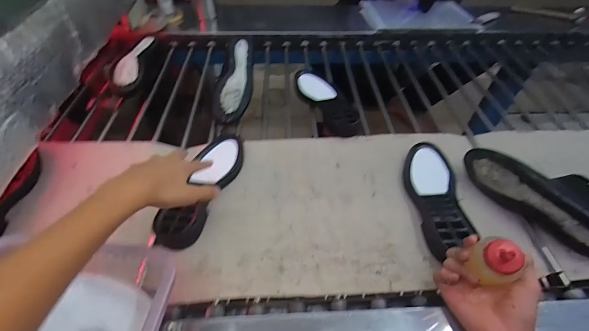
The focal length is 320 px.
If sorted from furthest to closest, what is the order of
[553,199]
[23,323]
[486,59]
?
[486,59]
[553,199]
[23,323]

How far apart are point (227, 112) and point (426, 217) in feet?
1.517

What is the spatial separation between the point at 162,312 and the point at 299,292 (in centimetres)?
19.2

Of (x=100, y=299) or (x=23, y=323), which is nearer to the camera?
(x=23, y=323)

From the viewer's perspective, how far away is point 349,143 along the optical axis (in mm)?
673

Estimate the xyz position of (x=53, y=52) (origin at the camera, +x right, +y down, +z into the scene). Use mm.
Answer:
(-420, -198, 550)

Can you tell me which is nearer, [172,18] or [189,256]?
[189,256]

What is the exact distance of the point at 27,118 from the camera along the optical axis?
0.490m

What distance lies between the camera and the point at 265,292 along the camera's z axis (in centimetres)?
46.0

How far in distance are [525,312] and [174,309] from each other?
43.9 centimetres

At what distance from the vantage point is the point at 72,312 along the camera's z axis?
0.354 m

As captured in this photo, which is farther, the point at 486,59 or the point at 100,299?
the point at 486,59

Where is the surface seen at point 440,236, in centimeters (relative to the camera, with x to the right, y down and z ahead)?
(22.6, 11.0, 48.7)

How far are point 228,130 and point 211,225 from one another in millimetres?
252

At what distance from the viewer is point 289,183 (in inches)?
23.26

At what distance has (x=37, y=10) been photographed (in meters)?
0.544

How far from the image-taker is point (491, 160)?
545mm

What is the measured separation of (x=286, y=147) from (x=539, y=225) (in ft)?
1.495

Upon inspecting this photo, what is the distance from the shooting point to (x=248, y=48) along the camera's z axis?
771mm

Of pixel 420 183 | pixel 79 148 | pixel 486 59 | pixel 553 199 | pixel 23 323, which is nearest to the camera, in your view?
pixel 23 323

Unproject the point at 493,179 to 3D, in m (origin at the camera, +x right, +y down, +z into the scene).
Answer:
(0.349, 0.025, 0.552)

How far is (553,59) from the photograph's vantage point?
3.208 feet

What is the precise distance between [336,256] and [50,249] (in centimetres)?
36.2
